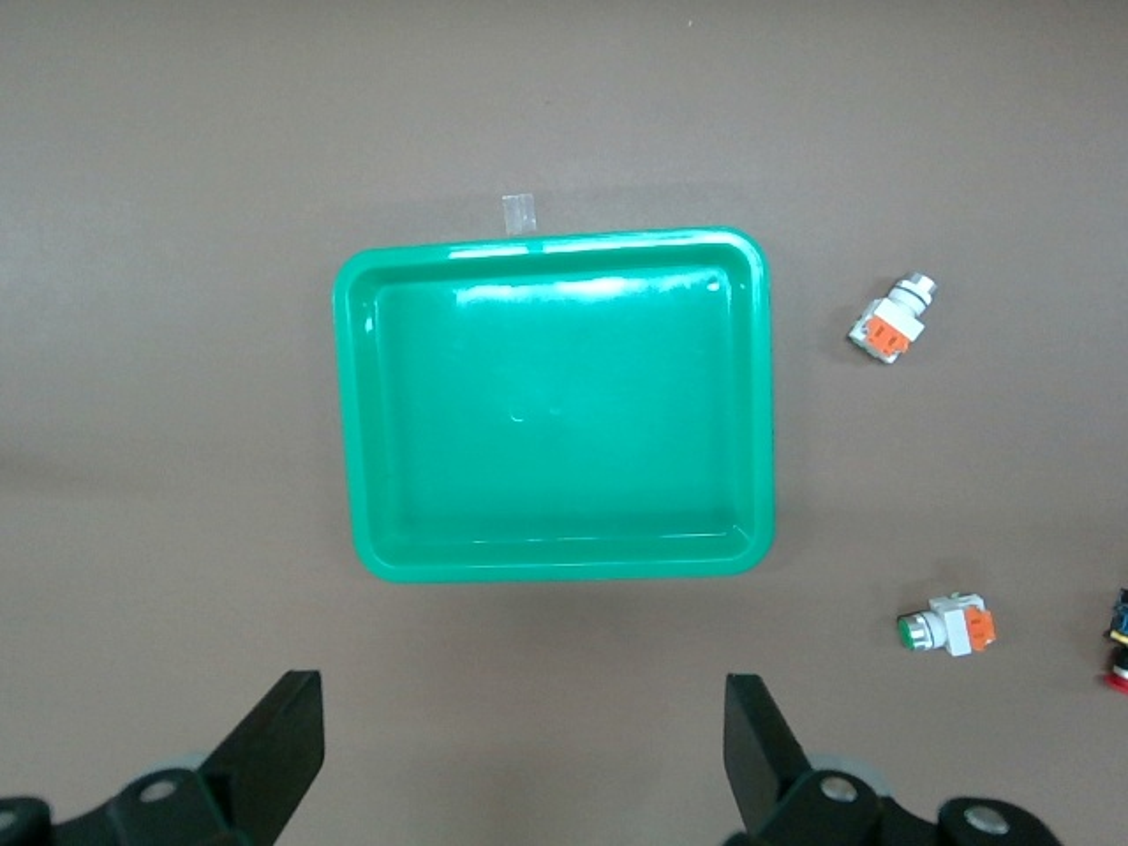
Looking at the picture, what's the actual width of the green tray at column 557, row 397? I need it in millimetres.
Probably around 328 millimetres.
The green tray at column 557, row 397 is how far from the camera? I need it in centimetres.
It's about 54.9 centimetres away.
